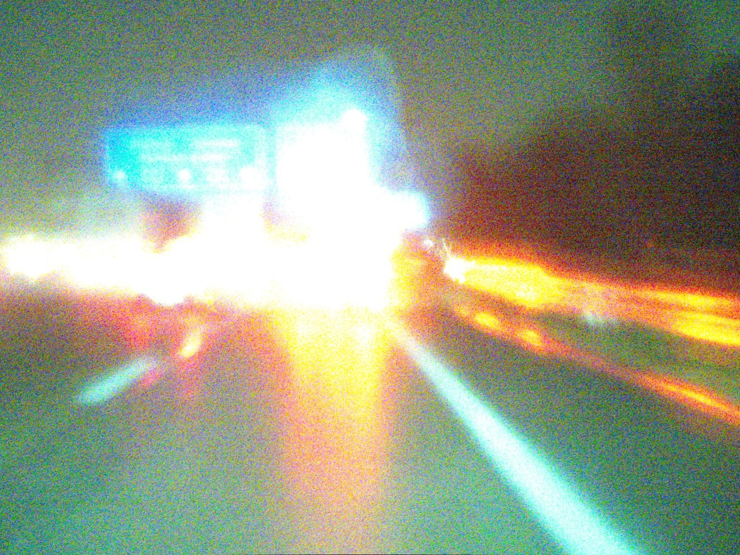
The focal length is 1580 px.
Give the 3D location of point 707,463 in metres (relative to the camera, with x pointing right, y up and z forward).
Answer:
(2.44, -1.34, 11.50)

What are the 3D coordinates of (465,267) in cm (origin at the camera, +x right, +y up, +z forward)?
(372, 38, 6204)

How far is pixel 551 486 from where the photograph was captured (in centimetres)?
1016

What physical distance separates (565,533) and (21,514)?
3098mm

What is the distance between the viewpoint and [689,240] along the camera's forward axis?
124 ft

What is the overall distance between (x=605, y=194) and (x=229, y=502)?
30.1 m

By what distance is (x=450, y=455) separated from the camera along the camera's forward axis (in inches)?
462

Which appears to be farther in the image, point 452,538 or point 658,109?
point 658,109

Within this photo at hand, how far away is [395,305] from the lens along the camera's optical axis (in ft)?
116

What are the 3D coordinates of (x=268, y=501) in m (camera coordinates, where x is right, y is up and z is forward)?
(-0.62, -1.36, 9.67)

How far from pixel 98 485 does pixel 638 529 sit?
3408 millimetres

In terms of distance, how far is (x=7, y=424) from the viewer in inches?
536

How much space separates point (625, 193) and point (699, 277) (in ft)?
8.75

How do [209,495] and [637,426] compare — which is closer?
[209,495]

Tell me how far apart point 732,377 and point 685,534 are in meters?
9.66

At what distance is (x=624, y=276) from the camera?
124 feet

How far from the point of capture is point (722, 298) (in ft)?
124

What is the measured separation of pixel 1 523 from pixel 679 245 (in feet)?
100.0

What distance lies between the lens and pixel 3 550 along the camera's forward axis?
26.0ft

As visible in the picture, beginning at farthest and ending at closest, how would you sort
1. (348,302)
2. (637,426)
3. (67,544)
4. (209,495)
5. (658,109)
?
(658,109), (348,302), (637,426), (209,495), (67,544)

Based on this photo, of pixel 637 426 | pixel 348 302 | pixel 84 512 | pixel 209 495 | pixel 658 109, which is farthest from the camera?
pixel 658 109

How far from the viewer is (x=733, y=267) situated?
124 ft

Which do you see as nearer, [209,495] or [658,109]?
[209,495]
